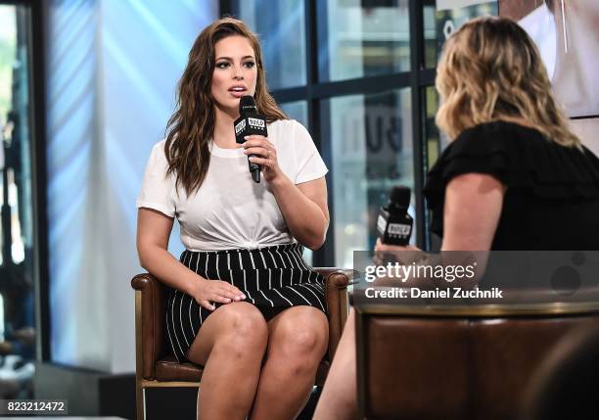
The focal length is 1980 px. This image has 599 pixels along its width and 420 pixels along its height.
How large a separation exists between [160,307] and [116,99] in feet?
12.2

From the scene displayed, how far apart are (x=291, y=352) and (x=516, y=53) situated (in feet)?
5.73

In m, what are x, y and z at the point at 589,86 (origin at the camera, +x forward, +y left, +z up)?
(6.36, -0.93, 0.40)

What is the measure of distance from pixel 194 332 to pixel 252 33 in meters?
1.04

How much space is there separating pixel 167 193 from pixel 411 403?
7.47 feet

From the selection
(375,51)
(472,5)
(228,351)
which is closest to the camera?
(228,351)

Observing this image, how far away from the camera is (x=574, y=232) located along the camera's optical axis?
3.85 meters

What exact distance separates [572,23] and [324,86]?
3.34 meters

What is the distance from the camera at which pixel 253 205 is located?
5879 mm

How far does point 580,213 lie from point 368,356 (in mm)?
510

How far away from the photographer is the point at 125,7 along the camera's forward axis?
9742 millimetres

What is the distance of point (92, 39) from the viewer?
31.9 ft

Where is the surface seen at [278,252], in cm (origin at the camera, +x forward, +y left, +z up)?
(589, 6, -13)

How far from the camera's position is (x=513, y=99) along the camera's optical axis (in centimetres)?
376

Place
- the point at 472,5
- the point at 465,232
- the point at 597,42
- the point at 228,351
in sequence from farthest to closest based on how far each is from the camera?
the point at 472,5, the point at 597,42, the point at 228,351, the point at 465,232

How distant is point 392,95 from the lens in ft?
30.7

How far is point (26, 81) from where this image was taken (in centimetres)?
1077

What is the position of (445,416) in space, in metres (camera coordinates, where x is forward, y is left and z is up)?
(3.84, -0.28, -0.40)

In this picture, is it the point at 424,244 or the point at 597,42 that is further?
the point at 424,244

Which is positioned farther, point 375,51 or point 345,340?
point 375,51

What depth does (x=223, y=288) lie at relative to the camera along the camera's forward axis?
5562 mm

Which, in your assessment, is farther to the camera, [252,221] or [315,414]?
[252,221]

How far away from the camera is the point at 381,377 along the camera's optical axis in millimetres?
3932
